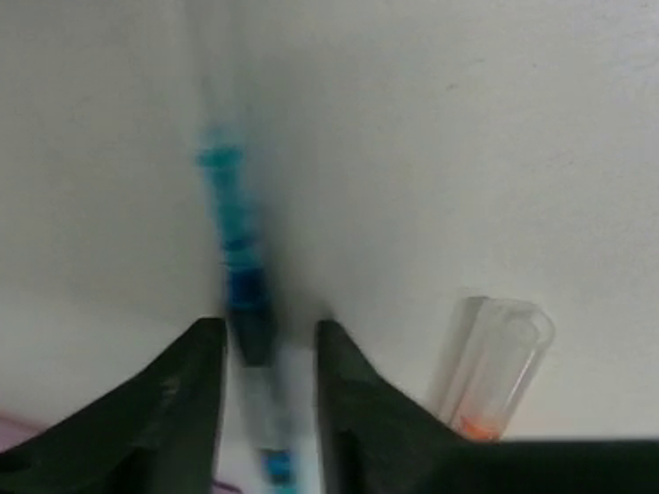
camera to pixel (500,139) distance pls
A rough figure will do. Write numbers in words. twelve centimetres
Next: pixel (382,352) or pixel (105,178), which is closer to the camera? pixel (105,178)
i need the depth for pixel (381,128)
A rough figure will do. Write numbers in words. twelve centimetres
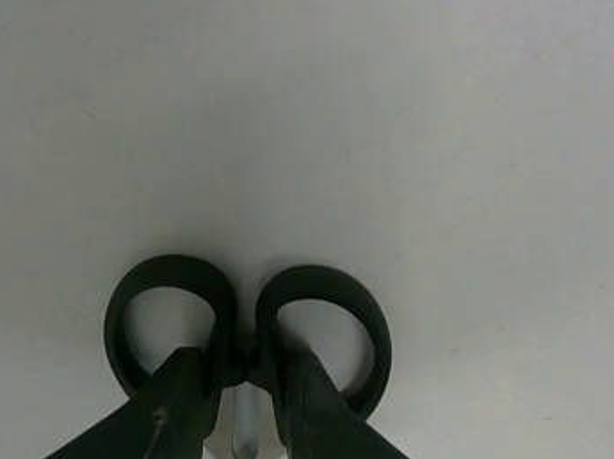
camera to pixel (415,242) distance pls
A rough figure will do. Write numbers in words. twelve centimetres
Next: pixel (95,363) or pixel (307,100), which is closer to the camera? pixel (307,100)
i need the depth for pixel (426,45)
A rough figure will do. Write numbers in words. ten centimetres
